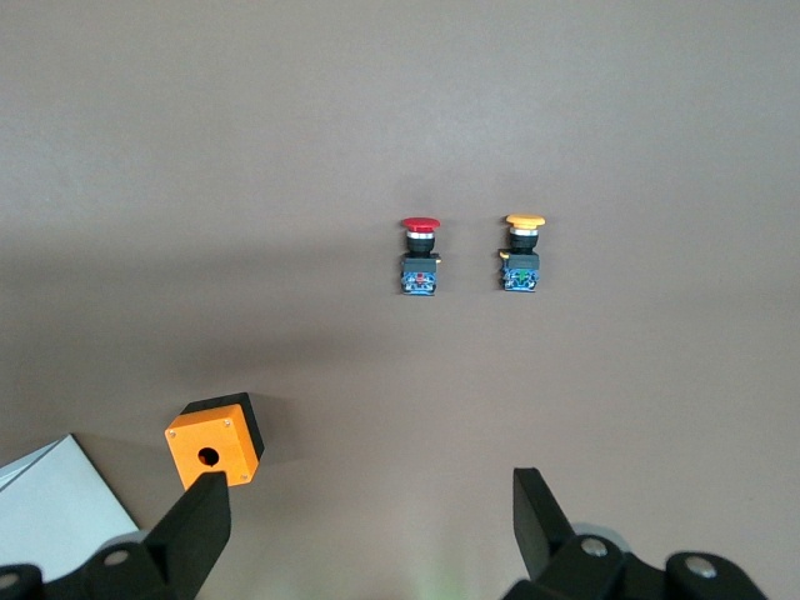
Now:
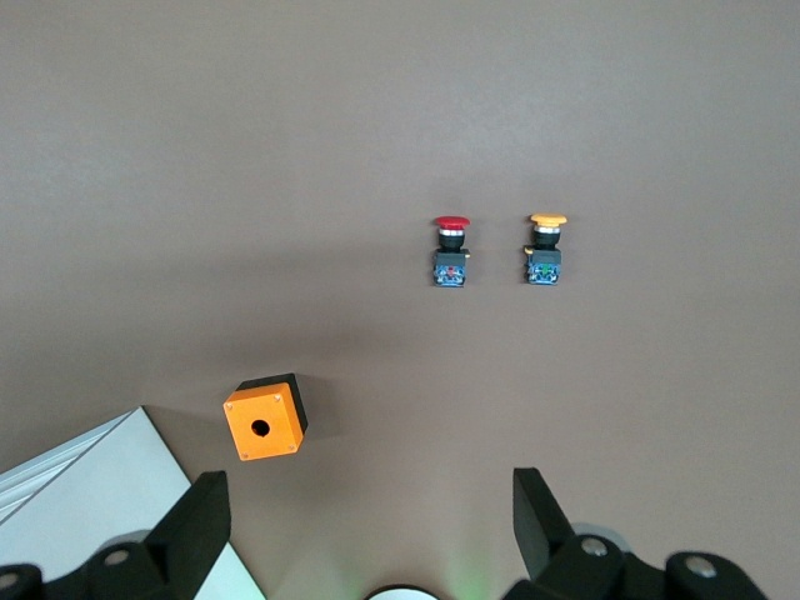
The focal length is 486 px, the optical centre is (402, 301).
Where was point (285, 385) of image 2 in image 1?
[237, 407]
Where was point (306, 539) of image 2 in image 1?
[265, 572]
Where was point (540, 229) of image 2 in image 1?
[517, 231]
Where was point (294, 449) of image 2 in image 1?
[247, 478]
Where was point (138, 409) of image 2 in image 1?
[66, 437]
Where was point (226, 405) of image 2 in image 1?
[169, 432]
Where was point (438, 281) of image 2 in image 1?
[406, 289]
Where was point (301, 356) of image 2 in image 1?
[255, 374]
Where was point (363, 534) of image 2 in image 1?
[327, 564]
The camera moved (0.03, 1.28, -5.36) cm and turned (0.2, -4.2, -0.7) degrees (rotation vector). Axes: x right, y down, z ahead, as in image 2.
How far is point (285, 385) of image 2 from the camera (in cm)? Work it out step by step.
Same point in image 1: (237, 407)
Lens distortion: small
Without the rotation = (237, 407) rotated by (-0.2, 4.2, 0.7) degrees = (274, 405)
Parallax in y = 405 - 385 = 20 px
Pixels from centre = 405 - 301 = 104 px
Depth = (focal length * move down - pixels from centre * move ahead) / parallax = (486 * 1.28 - 104 * (-5.36)) / 20 = (622.08 - (-557.44)) / 20 = 1179.52 / 20 = 59.0 cm
